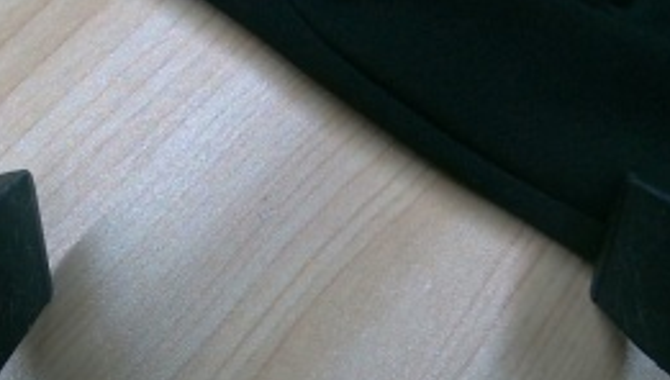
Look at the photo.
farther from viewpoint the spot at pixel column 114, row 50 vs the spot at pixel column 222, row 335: the spot at pixel column 114, row 50
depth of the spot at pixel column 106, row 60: 10.9cm
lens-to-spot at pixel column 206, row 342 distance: 8.9cm
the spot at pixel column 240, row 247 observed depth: 9.6cm
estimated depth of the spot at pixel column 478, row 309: 9.6cm
